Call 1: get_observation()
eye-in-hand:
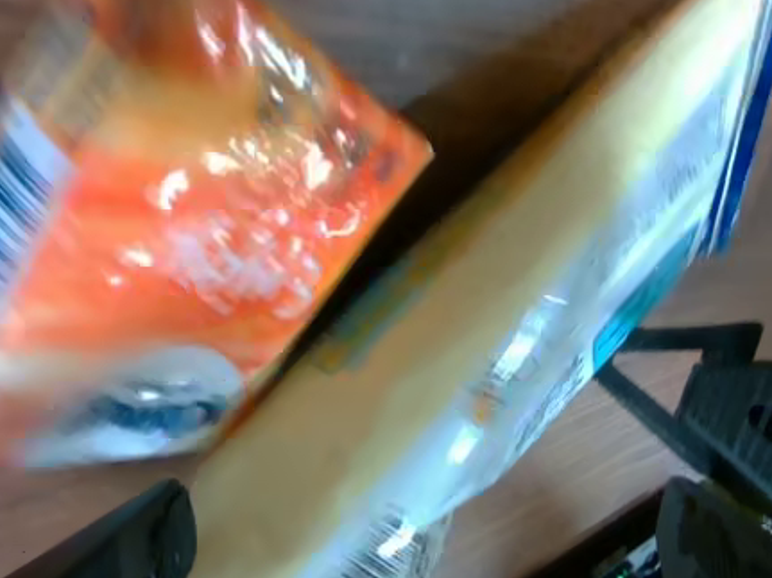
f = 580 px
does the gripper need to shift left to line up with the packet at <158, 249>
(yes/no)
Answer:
Yes
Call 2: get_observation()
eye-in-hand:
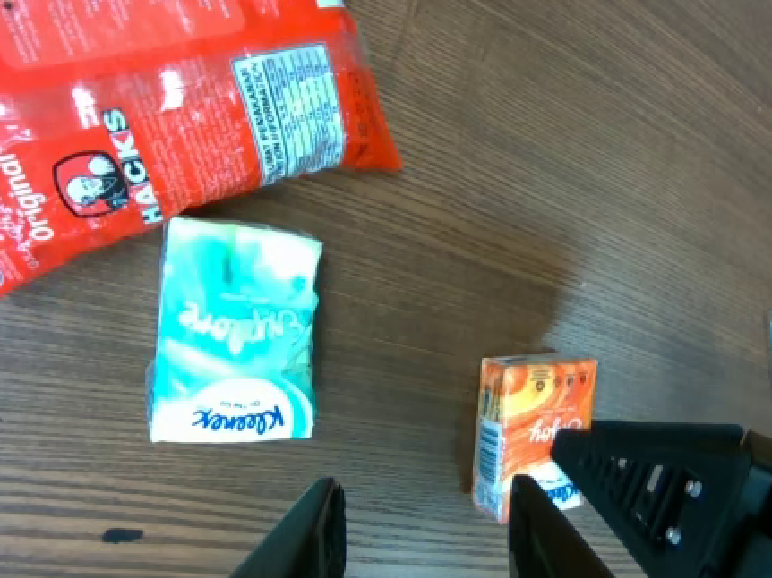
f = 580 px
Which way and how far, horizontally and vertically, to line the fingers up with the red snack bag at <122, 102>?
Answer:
3.3 inches left and 2.0 inches up
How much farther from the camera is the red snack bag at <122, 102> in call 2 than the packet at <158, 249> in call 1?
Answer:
3.2 inches
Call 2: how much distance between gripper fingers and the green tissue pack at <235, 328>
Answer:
4.5 inches
